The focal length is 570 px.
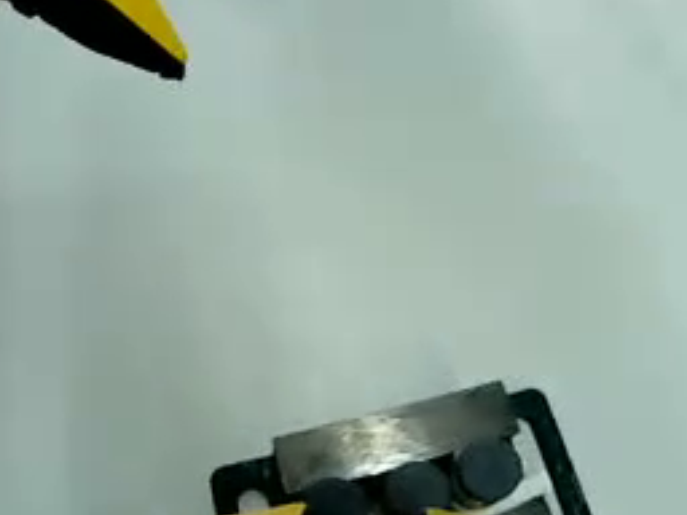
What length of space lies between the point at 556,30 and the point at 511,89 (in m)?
0.087

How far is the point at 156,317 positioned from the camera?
0.247 meters

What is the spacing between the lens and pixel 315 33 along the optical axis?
1.171 feet

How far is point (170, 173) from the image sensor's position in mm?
291

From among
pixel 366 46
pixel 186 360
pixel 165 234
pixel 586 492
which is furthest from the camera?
pixel 366 46

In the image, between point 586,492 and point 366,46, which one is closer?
point 586,492

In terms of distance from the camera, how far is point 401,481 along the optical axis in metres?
0.151

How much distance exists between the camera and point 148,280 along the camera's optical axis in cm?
25.7

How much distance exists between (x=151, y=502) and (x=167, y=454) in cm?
2.1

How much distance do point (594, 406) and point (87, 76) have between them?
1.157 ft

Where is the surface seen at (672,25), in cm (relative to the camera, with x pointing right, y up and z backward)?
(27.2, 19.0, -38.6)

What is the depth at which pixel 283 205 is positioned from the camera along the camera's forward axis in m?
0.280

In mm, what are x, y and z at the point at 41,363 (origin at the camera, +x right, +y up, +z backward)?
(-138, -49, -233)

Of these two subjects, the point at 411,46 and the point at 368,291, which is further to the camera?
the point at 411,46

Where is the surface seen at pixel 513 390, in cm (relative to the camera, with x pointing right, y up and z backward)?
(7.2, -5.7, -23.0)

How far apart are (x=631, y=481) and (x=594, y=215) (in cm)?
13.8

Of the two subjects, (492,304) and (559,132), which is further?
(559,132)

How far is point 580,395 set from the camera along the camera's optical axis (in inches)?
8.98

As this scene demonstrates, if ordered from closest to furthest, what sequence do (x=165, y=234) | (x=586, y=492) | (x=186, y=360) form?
(x=586, y=492) < (x=186, y=360) < (x=165, y=234)

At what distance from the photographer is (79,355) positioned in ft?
0.772

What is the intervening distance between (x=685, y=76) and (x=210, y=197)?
13.40 inches

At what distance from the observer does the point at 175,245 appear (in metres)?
0.267

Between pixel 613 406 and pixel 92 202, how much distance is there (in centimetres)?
27.4
